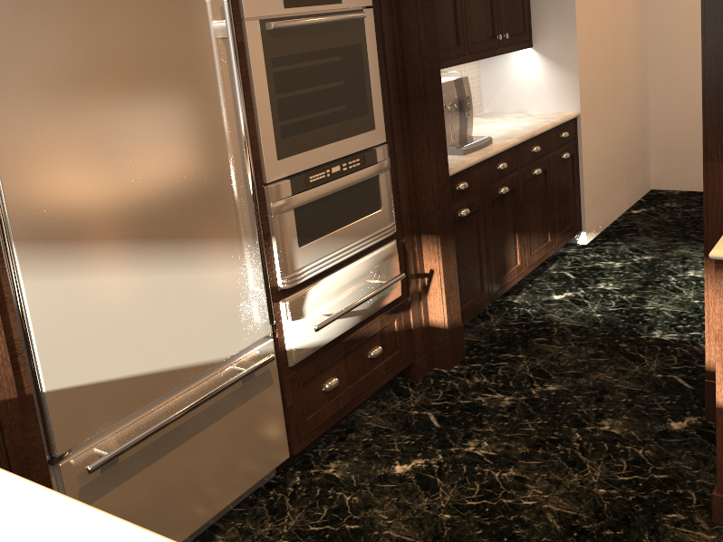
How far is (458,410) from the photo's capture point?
11.4 feet

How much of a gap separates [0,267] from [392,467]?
5.45 feet

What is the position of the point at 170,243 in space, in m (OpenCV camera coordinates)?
(-0.58, -0.09, 2.49)

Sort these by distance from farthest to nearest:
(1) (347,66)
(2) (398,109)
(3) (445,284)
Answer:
(3) (445,284), (2) (398,109), (1) (347,66)

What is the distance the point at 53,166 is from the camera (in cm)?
213

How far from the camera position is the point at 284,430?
3.04m

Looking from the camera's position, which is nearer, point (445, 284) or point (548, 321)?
point (445, 284)

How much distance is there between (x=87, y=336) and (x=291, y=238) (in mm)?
853

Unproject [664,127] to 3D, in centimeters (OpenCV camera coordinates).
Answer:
(245, -115, 630)

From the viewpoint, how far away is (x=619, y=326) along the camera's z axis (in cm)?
407

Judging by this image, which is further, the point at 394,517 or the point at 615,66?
the point at 615,66

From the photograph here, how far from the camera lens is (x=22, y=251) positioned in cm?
209

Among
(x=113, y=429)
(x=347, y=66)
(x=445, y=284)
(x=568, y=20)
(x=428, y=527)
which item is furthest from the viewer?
(x=568, y=20)

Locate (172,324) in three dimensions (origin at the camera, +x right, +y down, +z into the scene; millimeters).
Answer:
(-583, 160, 2533)

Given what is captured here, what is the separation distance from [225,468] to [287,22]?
154 centimetres

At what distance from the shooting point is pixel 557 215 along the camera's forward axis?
4.97 meters

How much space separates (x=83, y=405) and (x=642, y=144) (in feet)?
16.9

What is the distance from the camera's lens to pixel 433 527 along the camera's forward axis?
109 inches

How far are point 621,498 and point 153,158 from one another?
1905 mm

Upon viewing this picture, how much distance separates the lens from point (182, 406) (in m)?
2.61

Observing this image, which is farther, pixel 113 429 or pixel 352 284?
pixel 352 284

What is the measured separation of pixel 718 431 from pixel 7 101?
2.26 m

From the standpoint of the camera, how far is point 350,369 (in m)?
3.35
